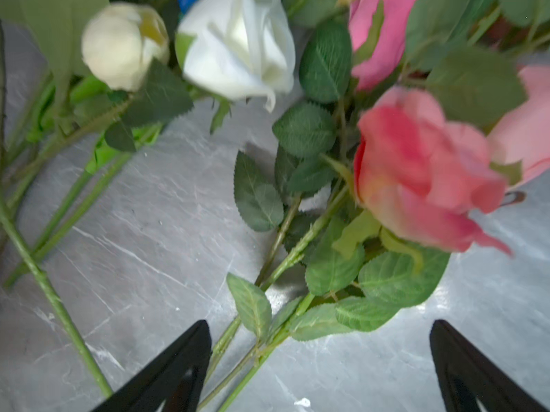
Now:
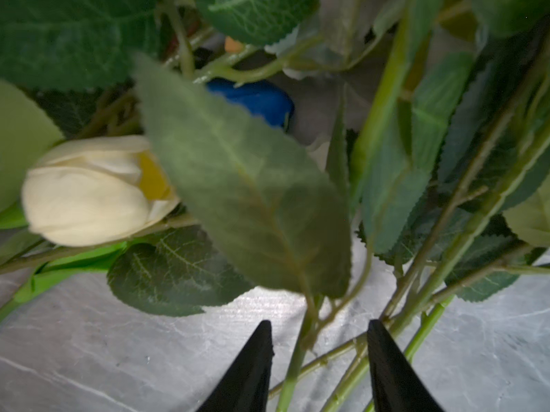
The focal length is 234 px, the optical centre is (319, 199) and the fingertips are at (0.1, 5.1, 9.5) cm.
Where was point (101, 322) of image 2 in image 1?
[130, 195]
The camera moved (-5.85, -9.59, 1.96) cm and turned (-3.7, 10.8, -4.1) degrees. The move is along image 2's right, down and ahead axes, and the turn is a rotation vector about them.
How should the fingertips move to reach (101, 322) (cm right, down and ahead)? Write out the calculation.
In image 1: (130, 195)
Lens distortion: small
With the camera's turn undone = (130, 195) rotated by (3.7, -10.8, 4.1) degrees = (43, 159)
Disparity in y = 159 - 322 = -163 px
Pixels from centre = 159 - 199 = -40 px
Depth = (focal length * move down - pixels from centre * move ahead) / disparity = (234 * (-9.59) - (-40) * 1.96) / (-163) = (-2244.06 - (-78.4)) / (-163) = -2165.66 / (-163) = 13.3 cm
Right of the camera ≈ -12.4 cm
Down from the camera ≈ 6.6 cm
From the fingertips = (right, down, depth) - fingertips = (-12.4, 6.6, 13.3) - (0.1, 5.1, 9.5) = (-12.5, 1.5, 3.8) cm
Between the fingers? no
